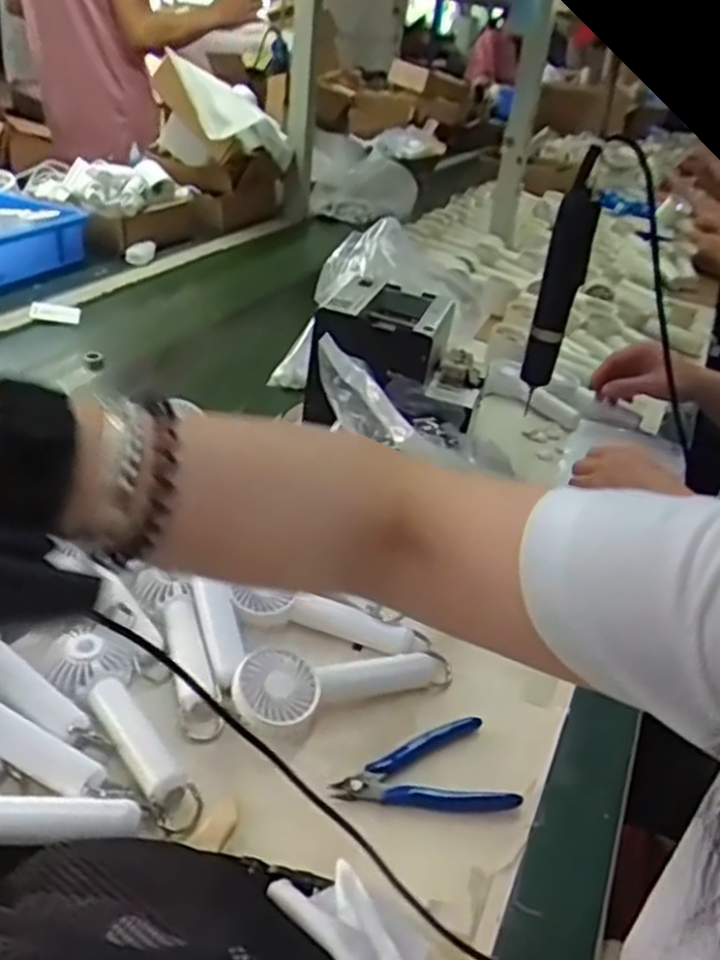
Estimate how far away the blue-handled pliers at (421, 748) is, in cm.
49.6
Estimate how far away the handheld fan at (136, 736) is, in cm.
48.7
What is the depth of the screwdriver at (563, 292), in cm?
77.1
